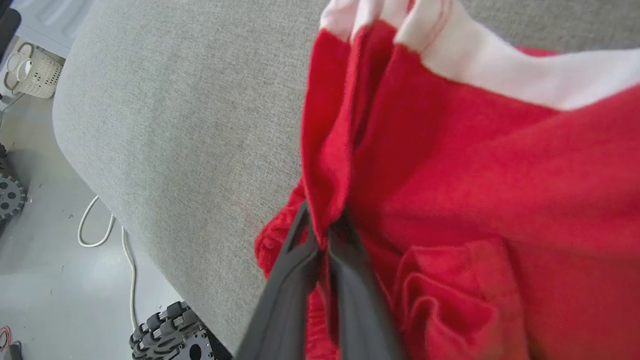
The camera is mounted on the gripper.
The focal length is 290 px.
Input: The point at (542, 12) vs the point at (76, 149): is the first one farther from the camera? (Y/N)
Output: N
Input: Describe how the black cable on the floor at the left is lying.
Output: The cable on the floor is white, not black, and it lies in a loose curve.
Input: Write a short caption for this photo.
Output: Gripper pinching fabric on a cushioned surface
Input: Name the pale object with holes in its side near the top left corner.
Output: A white basket
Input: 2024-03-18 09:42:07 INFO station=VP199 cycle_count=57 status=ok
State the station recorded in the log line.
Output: The station recorded is VP199.
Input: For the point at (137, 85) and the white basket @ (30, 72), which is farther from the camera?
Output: the white basket @ (30, 72)
